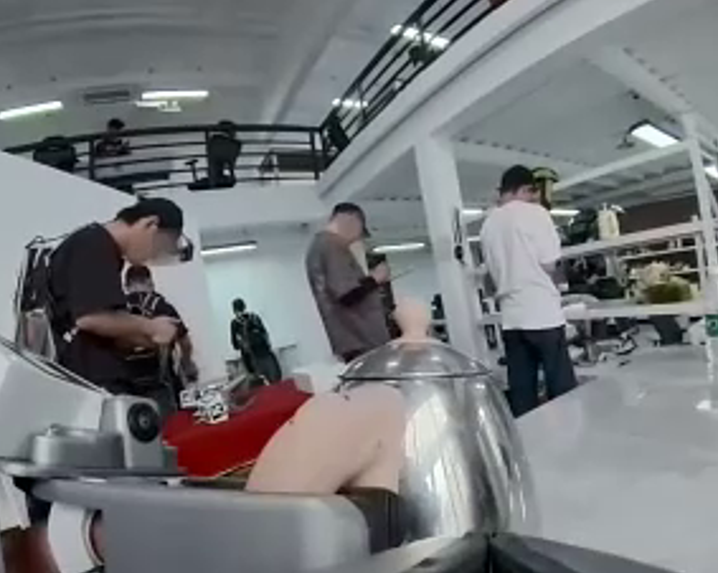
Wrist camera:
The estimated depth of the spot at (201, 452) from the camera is 3.7 ft.
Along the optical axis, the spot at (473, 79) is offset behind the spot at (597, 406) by 6.5 ft.
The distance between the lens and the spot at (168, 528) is 0.4 ft.
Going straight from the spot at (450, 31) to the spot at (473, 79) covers 3.8 ft.
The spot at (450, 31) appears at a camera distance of 10.8 ft.
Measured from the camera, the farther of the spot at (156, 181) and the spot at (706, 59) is the spot at (156, 181).
